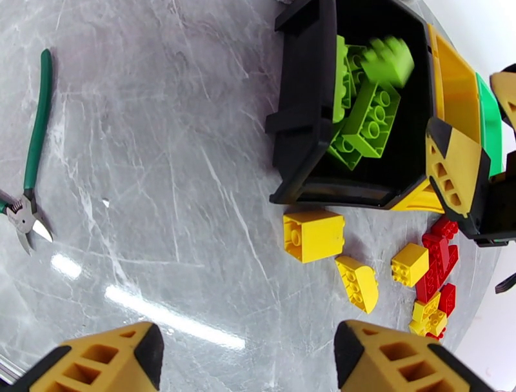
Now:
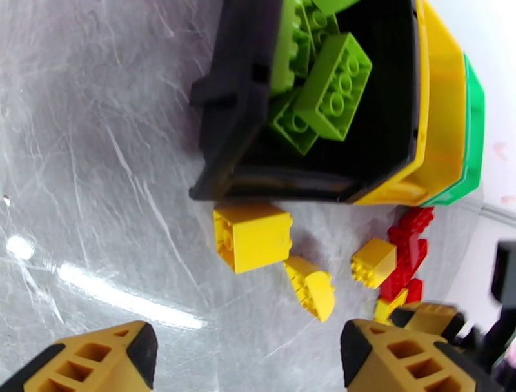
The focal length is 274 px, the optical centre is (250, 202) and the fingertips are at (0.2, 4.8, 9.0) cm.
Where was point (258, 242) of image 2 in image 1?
[320, 238]
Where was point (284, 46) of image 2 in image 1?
[338, 89]
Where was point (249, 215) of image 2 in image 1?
[313, 217]
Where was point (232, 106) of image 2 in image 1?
[297, 134]
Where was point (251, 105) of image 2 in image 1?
[322, 135]
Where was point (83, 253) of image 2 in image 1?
[175, 248]
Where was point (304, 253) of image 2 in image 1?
[353, 253]
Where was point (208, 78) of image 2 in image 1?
[280, 112]
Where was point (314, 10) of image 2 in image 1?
[354, 55]
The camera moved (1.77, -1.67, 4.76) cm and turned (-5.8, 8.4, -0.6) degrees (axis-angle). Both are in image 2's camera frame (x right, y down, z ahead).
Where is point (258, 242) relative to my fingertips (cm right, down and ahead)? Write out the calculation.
Match in image 1: (320, 238)
Lens distortion: small
With the camera's turn undone = (320, 238) rotated by (5.8, -8.4, 0.6) degrees = (278, 210)
Parallax in y = 210 - 242 = -32 px
Pixels from centre = 210 - 202 = 8 px
Depth = (focal length · move down - pixels from centre · move ahead) / parallax = (274 · (-1.67) - 8 · 4.76) / (-32) = (-457.58 - 38.08) / (-32) = -495.66 / (-32) = 15.5 cm
Right of the camera = (x - centre x) · depth / focal length = (258 - 250) · 15.5 / 274 = 0.5 cm
Down from the camera = (y - centre y) · depth / focal length = (242 - 202) · 15.5 / 274 = 2.3 cm
From the fingertips = (right, down, depth) - fingertips = (0.5, 2.3, 15.5) - (0.2, 4.8, 9.0) = (0.3, -2.5, 6.5) cm
Is that point where the fingertips would close? no
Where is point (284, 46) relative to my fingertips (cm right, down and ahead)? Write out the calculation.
Match in image 1: (338, 89)
Lens distortion: too large to triangulate
Depth by eye ≈ 10.8 cm
Right of the camera ≈ 1.5 cm
Down from the camera ≈ -7.1 cm
From the fingertips = (right, down, depth) - fingertips = (1.5, -7.1, 10.8) - (0.2, 4.8, 9.0) = (1.3, -11.9, 1.8) cm
Is that point where the fingertips would close? no
